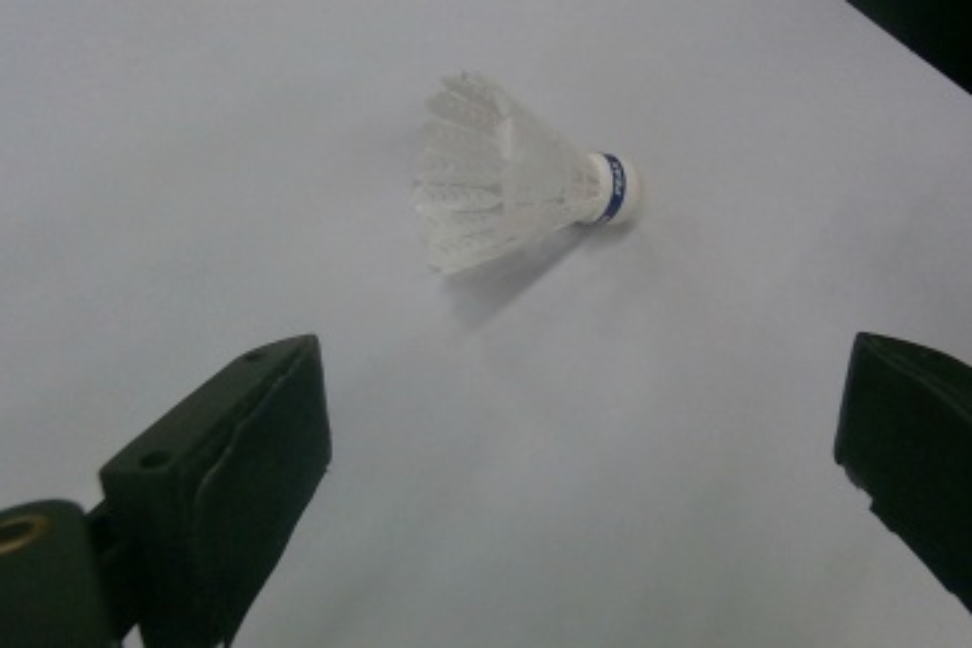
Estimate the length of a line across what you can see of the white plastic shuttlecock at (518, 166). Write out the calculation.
Real size ~ 4.8 cm
Opposite edges: (492, 81), (539, 236)
Size in pixels = sqrt((539 - 492)**2 + (236 - 81)**2) = 162 px
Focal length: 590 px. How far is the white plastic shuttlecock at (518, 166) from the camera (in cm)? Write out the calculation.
Distance = focal length * real size / size in pixels = 590 * 4.8 / 162 = 17.5 cm
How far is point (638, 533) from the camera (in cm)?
17.9
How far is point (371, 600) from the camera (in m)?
0.153
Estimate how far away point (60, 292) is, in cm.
16.7
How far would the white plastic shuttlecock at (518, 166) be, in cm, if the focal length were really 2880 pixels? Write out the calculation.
Distance = focal length * real size / size in pixels = 2880 * 4.8 / 162 = 85.3 cm
